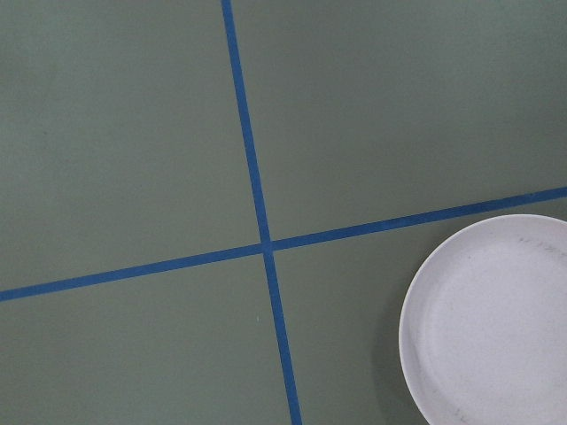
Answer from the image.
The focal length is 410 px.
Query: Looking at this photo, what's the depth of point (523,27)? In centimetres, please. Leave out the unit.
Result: 42
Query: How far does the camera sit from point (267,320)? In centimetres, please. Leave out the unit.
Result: 41
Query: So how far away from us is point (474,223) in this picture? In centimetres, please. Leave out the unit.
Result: 38
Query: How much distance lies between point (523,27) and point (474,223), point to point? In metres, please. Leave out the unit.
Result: 0.22
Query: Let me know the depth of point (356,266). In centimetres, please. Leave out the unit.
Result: 41
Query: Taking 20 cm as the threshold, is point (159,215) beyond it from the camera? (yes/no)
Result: yes
